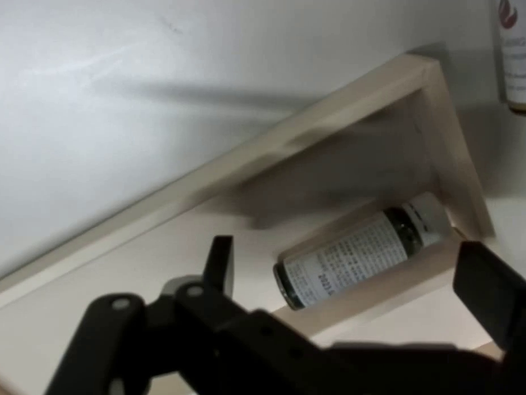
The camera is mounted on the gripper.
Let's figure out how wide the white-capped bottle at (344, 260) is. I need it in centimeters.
Looks like 2.3 centimeters.
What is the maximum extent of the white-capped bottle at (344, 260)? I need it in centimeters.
My estimate is 8.0 centimeters.
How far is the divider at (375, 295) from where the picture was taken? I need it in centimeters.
19.4 centimeters, roughly.
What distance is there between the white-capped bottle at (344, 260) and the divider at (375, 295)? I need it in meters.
Roughly 0.028 meters.
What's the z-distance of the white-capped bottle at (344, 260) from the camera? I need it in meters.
The depth is 0.181 meters.
